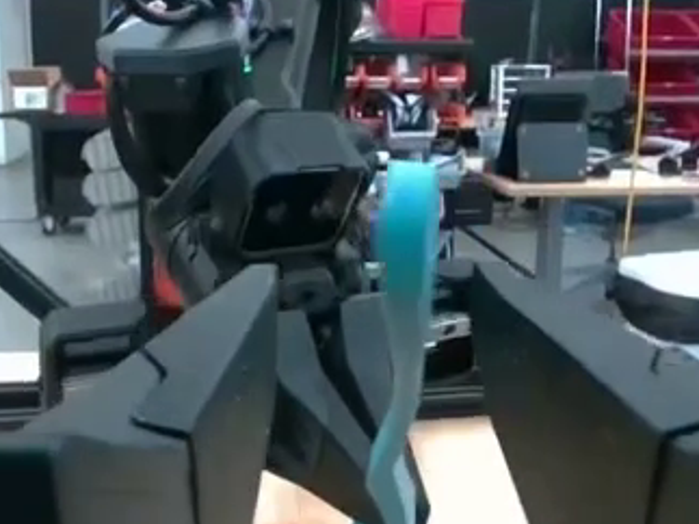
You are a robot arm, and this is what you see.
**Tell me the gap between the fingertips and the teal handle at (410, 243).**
0.9 cm

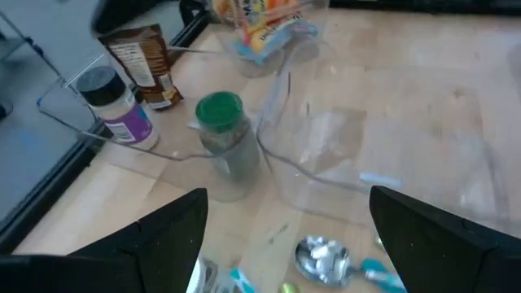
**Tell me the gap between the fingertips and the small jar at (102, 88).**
26.5 cm

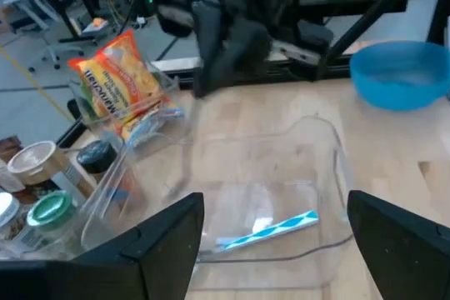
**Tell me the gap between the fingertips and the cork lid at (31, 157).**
36.9 cm

